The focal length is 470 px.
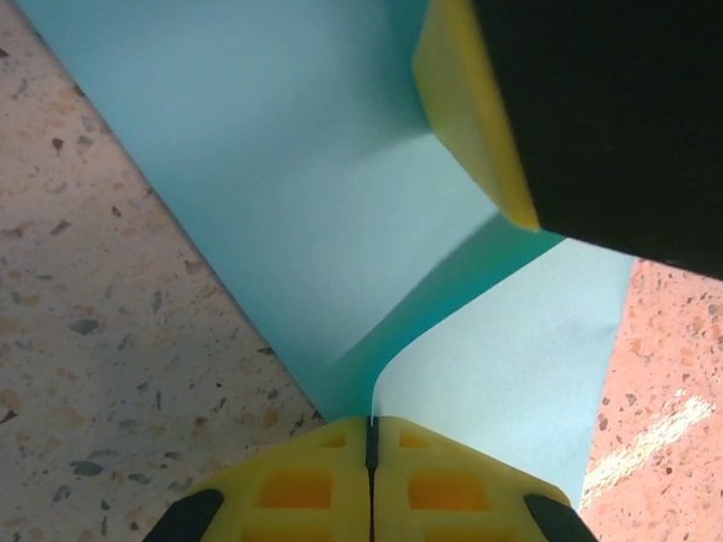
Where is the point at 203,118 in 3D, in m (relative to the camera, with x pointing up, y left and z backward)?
(0.028, 0.028, -0.084)

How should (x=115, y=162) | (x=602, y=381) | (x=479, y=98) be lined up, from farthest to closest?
(x=602, y=381) → (x=115, y=162) → (x=479, y=98)

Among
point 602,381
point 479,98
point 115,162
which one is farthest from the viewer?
point 602,381

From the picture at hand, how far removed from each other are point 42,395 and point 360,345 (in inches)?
2.30

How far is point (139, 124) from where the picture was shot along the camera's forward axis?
0.081 metres

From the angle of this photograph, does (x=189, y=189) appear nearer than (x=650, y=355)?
Yes

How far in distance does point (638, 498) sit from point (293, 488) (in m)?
0.101

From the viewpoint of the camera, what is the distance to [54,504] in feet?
0.279

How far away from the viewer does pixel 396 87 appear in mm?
93

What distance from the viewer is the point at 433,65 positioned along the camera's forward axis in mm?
72

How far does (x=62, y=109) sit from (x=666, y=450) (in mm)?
158

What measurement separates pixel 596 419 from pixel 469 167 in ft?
0.254

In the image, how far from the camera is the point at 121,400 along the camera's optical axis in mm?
86

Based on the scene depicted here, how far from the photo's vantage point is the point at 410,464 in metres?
0.070

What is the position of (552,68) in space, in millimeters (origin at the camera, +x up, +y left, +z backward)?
(22, -21, -50)

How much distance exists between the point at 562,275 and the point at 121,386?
0.313 feet

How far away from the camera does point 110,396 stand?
0.280 ft

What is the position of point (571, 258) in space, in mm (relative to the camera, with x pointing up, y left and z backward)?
(3, -49, -107)

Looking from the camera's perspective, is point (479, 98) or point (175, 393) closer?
point (479, 98)

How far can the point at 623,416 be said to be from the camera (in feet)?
0.383

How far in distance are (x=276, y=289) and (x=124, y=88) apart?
0.044 m

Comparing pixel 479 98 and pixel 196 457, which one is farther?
pixel 196 457

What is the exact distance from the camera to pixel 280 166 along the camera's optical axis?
0.290ft
